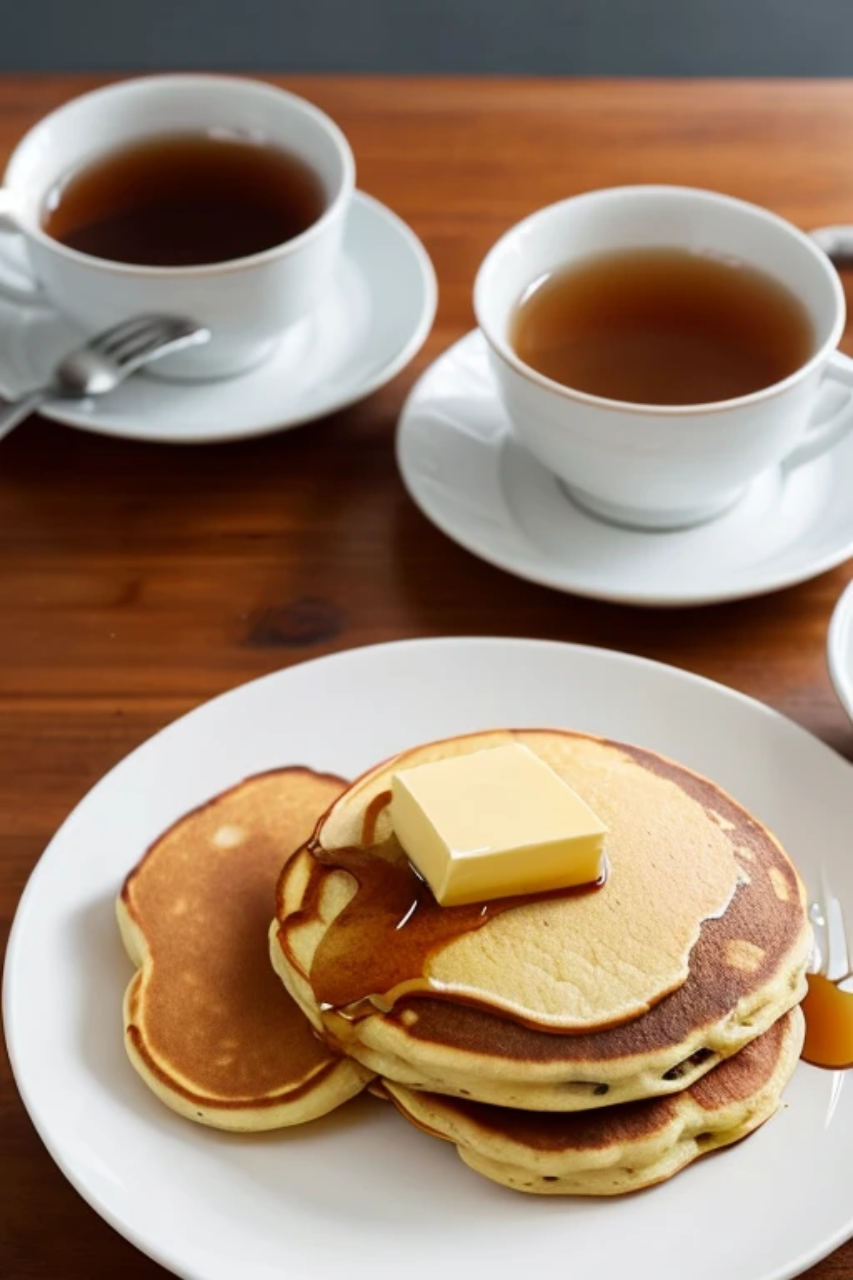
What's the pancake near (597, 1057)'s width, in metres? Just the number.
0.096
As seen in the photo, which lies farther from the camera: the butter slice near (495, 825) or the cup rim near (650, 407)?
cup rim
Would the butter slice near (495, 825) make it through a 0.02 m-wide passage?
no
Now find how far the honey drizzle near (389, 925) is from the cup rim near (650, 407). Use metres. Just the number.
0.165
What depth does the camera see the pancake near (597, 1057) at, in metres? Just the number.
0.421
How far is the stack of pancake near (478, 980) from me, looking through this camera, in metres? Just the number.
0.430
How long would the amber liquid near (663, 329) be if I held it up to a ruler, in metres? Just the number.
0.082
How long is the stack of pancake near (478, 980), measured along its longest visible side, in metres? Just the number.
0.136
